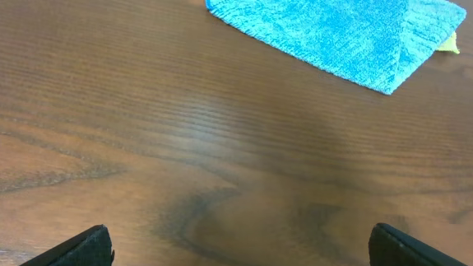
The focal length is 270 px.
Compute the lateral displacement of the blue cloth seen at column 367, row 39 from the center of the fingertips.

Just about 12.7 cm to the right.

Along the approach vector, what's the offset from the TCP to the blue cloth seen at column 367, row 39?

20.8 cm ahead.

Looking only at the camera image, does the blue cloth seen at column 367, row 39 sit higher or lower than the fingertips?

The blue cloth seen at column 367, row 39 is higher in the camera image.

